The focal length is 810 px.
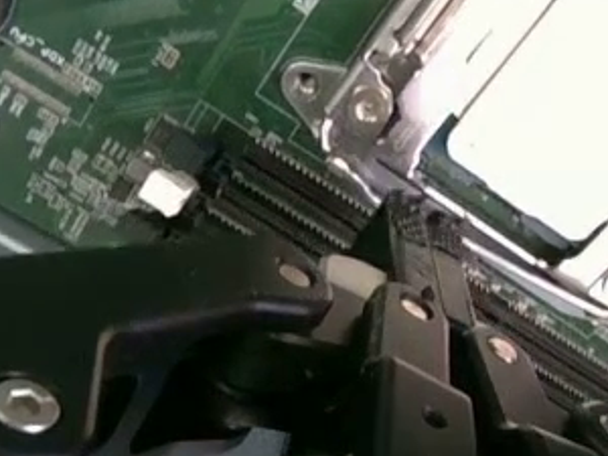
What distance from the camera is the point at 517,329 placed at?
185mm

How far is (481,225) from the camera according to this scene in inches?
6.71

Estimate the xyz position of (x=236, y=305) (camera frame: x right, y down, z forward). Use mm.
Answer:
(-8, 10, 99)

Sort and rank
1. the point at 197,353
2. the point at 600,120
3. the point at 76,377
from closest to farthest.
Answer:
the point at 76,377, the point at 197,353, the point at 600,120

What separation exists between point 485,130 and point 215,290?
8.0 centimetres

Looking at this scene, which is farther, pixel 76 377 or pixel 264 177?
pixel 264 177

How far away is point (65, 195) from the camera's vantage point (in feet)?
0.595

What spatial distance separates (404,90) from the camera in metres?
0.158

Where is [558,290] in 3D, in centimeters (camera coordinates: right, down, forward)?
(5.7, 1.4, 17.8)

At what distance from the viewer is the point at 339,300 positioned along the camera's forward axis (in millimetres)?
121

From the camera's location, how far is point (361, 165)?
0.168 m

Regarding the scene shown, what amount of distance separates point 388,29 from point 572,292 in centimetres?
7.3

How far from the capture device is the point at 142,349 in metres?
0.089

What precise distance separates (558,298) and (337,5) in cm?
8.2

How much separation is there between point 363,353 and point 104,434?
3.5cm

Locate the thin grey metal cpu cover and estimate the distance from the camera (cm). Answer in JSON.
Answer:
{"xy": [388, 27], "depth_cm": 15.4}

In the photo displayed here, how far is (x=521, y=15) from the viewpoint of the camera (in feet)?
0.488

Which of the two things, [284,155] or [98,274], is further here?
[284,155]
